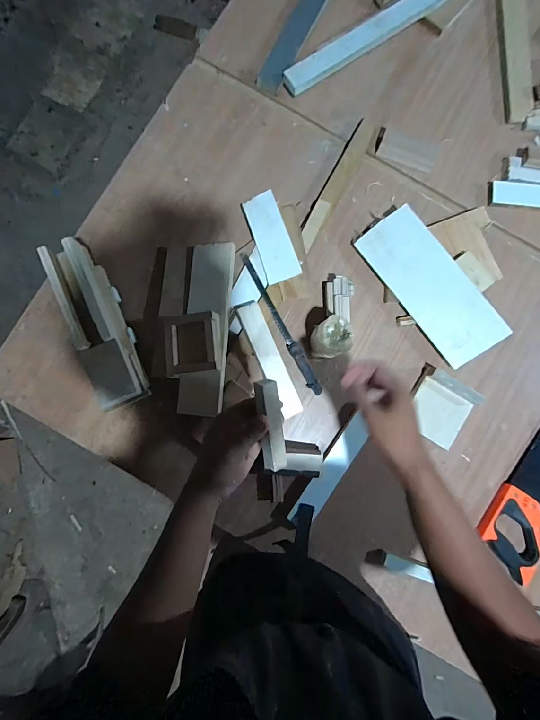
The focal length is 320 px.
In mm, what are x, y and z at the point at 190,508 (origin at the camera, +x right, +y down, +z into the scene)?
(-93, 174, 376)

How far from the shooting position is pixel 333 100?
669 millimetres

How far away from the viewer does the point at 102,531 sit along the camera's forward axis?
4.291ft

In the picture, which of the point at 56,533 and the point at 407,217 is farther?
the point at 56,533

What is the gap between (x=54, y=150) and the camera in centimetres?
139.8

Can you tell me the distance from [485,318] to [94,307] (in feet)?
2.29

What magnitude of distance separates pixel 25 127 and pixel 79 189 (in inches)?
15.24

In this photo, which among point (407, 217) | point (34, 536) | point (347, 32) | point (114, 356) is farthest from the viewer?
point (34, 536)

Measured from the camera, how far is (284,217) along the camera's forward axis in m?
0.62

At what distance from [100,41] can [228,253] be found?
1635 mm

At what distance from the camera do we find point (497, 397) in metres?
0.63

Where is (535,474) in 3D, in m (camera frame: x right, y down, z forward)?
(0.506, 0.219, 0.613)

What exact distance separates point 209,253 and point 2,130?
155.3 cm

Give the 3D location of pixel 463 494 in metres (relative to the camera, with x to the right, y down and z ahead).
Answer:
(0.369, 0.256, 0.612)

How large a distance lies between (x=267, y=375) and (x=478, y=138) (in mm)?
675

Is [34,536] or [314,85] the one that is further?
[34,536]

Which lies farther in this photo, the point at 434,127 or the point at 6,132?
the point at 6,132

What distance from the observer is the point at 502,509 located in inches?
23.86

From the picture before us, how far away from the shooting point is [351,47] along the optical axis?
0.65m

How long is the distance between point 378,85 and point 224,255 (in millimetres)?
499

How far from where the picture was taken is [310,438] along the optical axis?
61.8cm

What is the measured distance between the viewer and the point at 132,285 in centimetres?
62.3

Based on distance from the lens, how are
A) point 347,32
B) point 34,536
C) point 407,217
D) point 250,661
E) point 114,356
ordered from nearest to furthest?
point 250,661 < point 114,356 < point 407,217 < point 347,32 < point 34,536
